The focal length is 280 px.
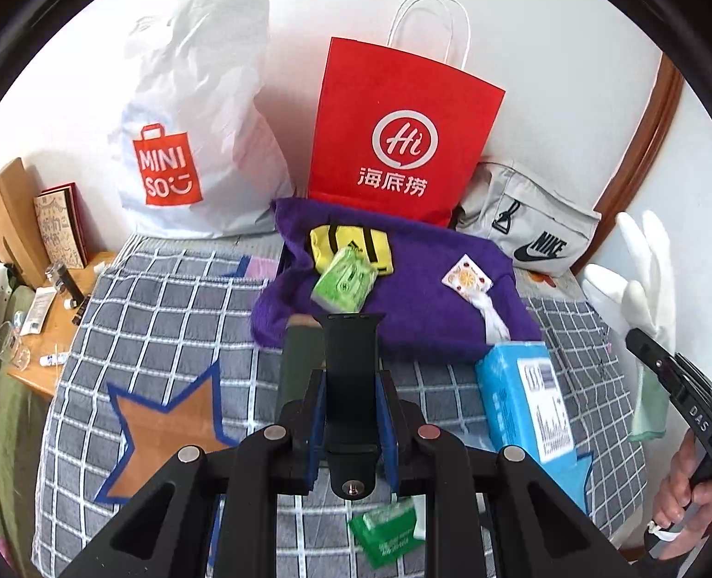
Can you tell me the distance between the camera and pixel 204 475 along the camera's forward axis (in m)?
0.058

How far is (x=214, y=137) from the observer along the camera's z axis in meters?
0.221

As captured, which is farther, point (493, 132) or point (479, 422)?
point (493, 132)

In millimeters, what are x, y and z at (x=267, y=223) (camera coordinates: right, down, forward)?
(-116, -89, 358)

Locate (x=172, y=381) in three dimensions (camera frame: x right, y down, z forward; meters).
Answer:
(-0.177, 0.086, 0.220)

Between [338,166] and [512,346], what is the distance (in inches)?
12.10

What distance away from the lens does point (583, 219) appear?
0.422 metres

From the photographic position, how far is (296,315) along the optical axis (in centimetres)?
23.6

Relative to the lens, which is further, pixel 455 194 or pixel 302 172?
pixel 302 172

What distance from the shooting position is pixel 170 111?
186 millimetres

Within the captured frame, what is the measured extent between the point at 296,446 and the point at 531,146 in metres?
0.616

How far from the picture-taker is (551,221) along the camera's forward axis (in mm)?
408

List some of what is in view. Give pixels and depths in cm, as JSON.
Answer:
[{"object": "blue tissue pack", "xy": [520, 396], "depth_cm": 23.1}, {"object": "grey checked cover", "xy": [170, 309], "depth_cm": 26.9}, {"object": "grey Nike pouch", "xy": [529, 235], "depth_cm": 41.8}, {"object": "green tissue packet", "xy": [343, 281], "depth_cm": 29.6}, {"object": "white Miniso bag", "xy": [193, 139], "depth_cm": 21.4}, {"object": "folded purple towel", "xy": [423, 309], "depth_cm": 34.9}]

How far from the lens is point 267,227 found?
36.5cm

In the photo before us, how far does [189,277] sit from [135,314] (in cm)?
8.1

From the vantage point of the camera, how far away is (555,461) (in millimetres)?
189

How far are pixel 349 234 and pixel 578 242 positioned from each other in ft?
1.527

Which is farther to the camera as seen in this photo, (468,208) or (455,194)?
(468,208)
